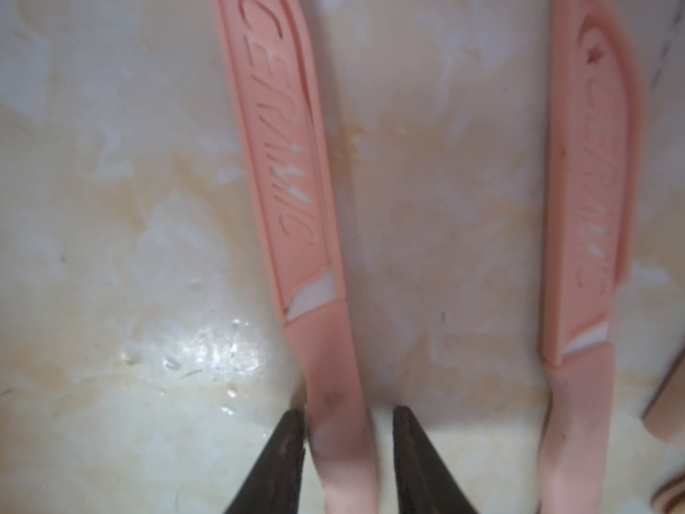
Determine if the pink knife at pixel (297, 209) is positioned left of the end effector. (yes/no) yes
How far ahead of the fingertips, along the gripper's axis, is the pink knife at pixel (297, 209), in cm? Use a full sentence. Depth-wise, along the approach, the pink knife at pixel (297, 209) lies in front of the fingers by 0.9 centimeters.
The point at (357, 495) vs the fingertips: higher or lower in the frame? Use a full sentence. In the frame, the point at (357, 495) appears lower than the fingertips.
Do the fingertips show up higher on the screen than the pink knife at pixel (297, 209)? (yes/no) No.
